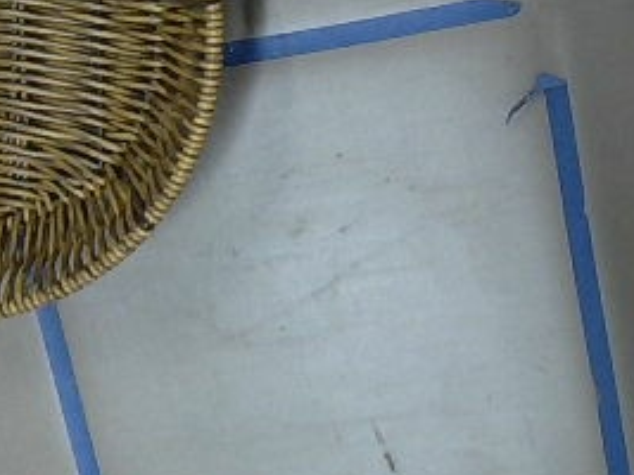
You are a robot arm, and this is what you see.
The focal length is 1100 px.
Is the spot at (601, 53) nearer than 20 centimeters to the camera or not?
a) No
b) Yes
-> a)
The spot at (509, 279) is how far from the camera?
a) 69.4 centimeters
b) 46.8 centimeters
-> b)
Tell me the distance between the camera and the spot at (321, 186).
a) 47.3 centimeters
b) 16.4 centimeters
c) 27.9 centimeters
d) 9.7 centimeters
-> a)
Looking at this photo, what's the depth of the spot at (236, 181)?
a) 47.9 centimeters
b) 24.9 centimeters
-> a)
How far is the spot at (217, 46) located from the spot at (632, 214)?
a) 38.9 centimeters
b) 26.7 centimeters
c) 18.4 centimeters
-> c)
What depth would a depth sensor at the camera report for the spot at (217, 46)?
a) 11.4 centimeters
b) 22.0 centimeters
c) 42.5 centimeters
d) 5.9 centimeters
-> c)
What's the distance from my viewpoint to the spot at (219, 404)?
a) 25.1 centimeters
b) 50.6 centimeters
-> b)
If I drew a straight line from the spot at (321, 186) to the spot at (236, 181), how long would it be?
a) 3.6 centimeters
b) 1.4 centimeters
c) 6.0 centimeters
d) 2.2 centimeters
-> a)
